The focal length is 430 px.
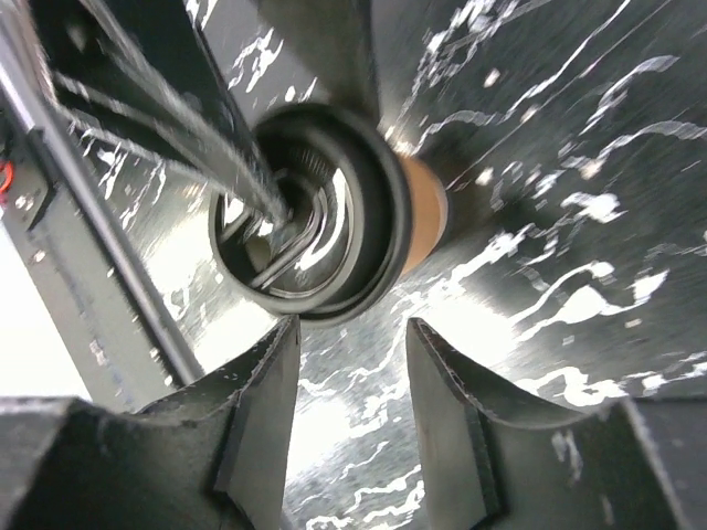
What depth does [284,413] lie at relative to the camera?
0.368ft

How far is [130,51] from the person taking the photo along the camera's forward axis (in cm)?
9.0

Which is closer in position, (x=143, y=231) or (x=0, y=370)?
(x=143, y=231)

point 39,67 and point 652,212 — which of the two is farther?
point 652,212

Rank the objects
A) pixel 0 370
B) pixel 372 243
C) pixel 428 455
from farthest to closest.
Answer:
pixel 0 370, pixel 372 243, pixel 428 455

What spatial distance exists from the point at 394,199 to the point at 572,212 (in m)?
0.107

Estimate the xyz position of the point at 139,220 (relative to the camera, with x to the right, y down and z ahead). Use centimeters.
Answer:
(-18.4, -4.2, 36.3)

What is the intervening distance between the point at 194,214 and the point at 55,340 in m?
0.249

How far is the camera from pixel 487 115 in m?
0.221

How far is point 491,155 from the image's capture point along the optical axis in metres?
0.222

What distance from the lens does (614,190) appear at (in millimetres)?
198

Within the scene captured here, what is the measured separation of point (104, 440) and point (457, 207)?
215 millimetres

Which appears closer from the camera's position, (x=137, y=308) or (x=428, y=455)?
(x=428, y=455)

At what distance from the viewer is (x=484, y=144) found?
223 millimetres

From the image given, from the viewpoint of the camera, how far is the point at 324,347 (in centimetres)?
28.6

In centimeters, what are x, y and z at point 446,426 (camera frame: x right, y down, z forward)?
(1.7, 3.0, 8.3)

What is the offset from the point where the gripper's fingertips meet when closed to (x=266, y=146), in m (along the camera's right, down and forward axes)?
(-0.032, -0.065, 0.009)

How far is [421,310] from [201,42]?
18.3cm

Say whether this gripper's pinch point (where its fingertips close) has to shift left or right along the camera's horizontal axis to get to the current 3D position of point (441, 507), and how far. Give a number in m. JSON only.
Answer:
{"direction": "right", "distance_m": 0.019}

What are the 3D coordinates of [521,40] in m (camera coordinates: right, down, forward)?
(0.080, -0.112, 0.209)

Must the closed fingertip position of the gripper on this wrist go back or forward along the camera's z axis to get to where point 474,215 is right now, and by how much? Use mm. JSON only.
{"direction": "forward", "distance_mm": 81}

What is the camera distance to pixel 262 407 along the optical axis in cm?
8.6

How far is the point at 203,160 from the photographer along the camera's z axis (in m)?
0.143

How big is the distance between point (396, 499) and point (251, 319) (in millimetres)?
156

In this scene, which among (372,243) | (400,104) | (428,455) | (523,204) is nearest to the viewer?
(428,455)

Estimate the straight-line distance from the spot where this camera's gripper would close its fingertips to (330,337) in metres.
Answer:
0.137

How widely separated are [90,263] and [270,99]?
248mm
